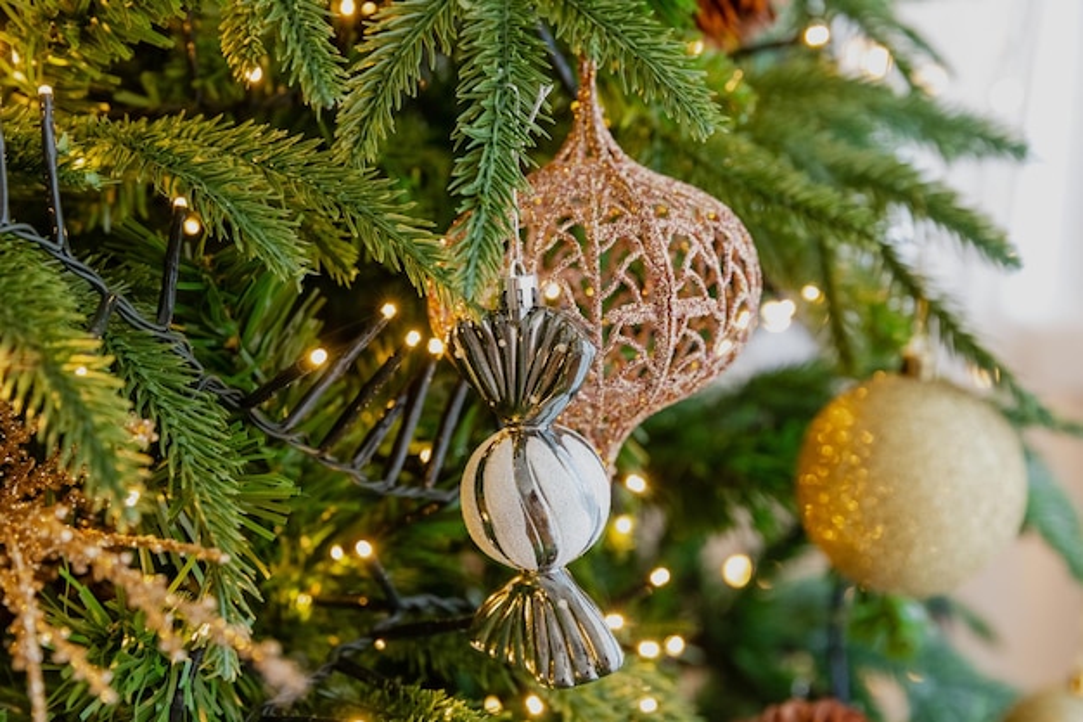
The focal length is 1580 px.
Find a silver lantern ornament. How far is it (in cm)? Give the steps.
Pixel: (535, 489)
Edges: (514, 270), (556, 686)
Span in the image = √((556 - 514)² + (686 - 270)²) = 418 px
True span ≈ 13.1 cm
Distance from the camera = focal length · true span / span in the image = 1580 · 13.1 / 418 = 49.5 cm
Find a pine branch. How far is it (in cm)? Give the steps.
Pixel: (274, 194)
Edges: (94, 128), (440, 257)
Span in the image = √((440 - 94)² + (257 - 128)²) = 369 px
True span ≈ 11.5 cm
Distance from the camera = focal length · true span / span in the image = 1580 · 11.5 / 369 = 49.2 cm
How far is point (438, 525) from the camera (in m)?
0.617
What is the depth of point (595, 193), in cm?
52.2
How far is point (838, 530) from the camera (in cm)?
65.1
